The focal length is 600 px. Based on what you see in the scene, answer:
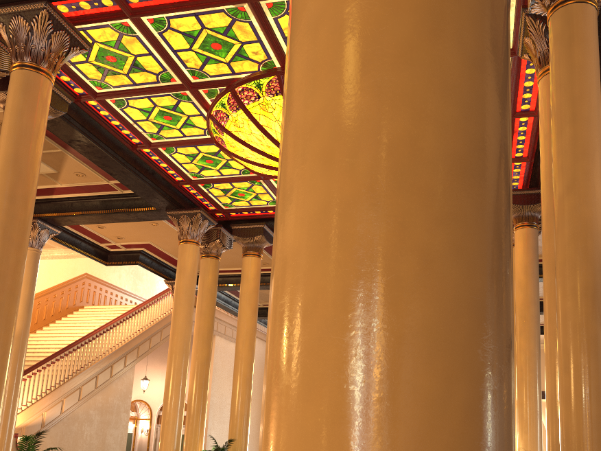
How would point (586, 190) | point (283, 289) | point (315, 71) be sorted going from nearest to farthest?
point (283, 289)
point (315, 71)
point (586, 190)

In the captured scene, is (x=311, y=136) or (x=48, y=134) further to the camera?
(x=48, y=134)

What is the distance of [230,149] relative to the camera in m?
8.45

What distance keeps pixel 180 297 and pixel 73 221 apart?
2.81 m

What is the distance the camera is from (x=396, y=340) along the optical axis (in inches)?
26.5

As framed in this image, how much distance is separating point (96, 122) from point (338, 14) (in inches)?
320

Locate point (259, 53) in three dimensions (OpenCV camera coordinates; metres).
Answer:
(-0.45, -1.82, 6.90)

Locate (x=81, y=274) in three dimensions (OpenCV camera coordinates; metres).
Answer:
(-7.31, 1.71, 20.78)

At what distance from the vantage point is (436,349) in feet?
2.20

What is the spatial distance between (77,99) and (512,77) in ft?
17.1

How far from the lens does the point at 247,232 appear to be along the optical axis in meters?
11.0

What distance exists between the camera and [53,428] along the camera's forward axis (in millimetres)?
13341

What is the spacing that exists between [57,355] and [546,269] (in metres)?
11.8

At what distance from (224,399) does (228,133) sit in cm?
1596

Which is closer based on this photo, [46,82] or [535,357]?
[46,82]

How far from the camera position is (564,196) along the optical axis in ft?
13.5

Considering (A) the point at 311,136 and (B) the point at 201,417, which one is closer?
(A) the point at 311,136

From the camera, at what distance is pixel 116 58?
7175 mm

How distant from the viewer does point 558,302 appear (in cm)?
395

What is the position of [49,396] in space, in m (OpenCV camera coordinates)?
(-5.46, 3.76, 13.23)

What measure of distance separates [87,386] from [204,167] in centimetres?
775

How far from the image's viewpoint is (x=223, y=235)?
37.0ft

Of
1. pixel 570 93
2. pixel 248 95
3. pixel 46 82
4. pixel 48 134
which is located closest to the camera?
pixel 570 93
